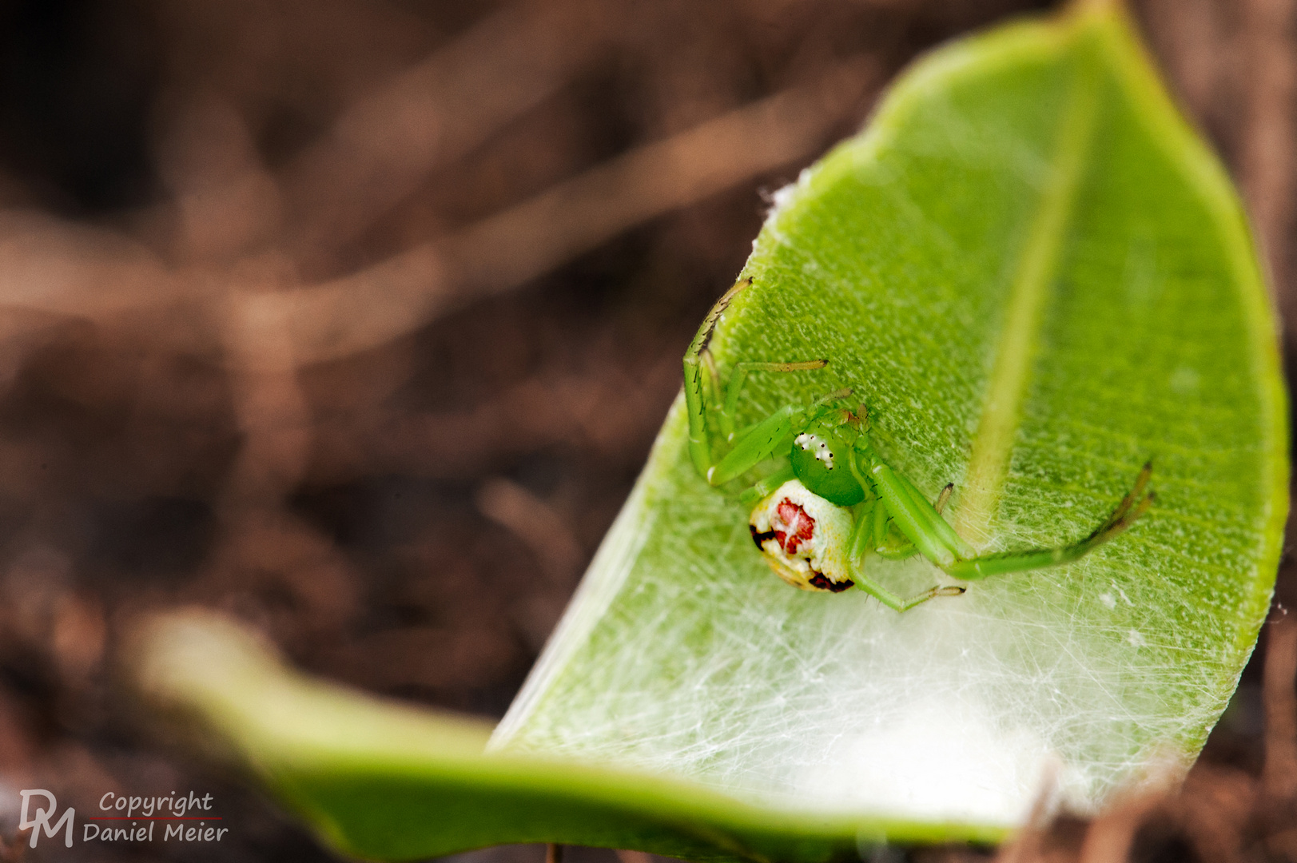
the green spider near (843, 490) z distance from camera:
4.4 centimeters.
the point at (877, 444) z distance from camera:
4.4 centimeters.
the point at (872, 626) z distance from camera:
4.4 centimeters.
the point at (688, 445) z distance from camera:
4.4 centimeters.
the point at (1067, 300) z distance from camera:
4.3 centimeters.
